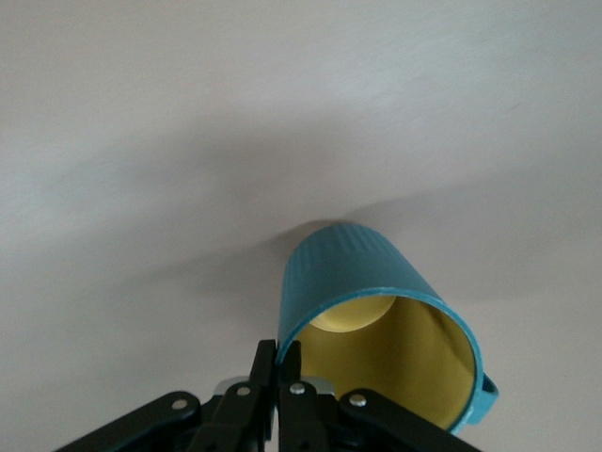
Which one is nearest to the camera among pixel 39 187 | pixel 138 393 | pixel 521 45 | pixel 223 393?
pixel 223 393

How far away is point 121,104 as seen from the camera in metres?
0.235

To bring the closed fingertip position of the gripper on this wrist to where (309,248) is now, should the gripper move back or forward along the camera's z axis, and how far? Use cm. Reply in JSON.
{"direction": "forward", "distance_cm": 6.5}

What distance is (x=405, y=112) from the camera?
23.1cm

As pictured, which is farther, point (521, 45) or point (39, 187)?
point (39, 187)

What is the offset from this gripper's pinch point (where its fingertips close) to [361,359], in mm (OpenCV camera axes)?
(48, 24, 68)

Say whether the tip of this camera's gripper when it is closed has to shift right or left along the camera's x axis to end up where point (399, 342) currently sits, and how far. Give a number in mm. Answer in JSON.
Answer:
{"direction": "right", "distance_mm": 70}

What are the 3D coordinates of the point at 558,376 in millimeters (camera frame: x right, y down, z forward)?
(204, 119, 288)

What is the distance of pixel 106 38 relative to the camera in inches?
8.79

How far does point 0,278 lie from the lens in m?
0.275

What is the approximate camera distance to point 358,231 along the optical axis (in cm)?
23.6

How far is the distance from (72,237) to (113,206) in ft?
0.136

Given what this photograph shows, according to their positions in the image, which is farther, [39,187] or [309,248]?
[39,187]

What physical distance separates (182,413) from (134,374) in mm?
231

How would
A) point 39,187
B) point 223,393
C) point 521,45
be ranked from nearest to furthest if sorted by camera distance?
point 223,393 < point 521,45 < point 39,187

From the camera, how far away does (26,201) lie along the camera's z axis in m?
0.256

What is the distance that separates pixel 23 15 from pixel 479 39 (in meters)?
0.277

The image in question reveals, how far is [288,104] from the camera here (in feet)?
0.761

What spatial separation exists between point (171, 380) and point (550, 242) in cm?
31.0

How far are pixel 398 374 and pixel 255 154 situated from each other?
0.162 metres

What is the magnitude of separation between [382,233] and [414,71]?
106 millimetres

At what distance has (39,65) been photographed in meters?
0.229

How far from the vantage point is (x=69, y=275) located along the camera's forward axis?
27.3 cm

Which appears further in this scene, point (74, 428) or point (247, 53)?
point (74, 428)

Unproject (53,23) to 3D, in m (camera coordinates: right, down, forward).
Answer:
(-0.154, -0.125, 0.222)

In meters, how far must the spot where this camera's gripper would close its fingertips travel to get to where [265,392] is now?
0.039

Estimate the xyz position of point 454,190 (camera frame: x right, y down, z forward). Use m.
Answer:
(0.103, -0.025, 0.246)
